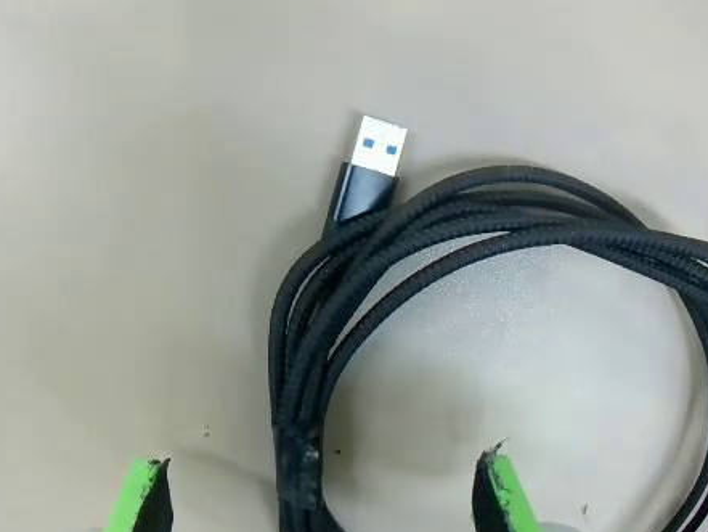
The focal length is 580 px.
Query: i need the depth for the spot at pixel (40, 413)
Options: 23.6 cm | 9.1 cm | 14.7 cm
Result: 14.7 cm
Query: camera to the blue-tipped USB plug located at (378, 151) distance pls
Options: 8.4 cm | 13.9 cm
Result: 13.9 cm
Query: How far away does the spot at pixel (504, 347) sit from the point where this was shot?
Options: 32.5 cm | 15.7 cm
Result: 15.7 cm
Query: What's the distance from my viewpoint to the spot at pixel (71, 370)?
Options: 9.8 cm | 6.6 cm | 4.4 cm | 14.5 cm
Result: 14.5 cm
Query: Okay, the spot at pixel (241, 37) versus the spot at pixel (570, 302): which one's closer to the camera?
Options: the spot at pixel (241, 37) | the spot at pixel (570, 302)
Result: the spot at pixel (241, 37)
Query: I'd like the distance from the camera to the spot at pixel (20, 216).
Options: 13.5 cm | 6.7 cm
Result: 13.5 cm
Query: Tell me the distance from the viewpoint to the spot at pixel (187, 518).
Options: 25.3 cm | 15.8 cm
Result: 15.8 cm
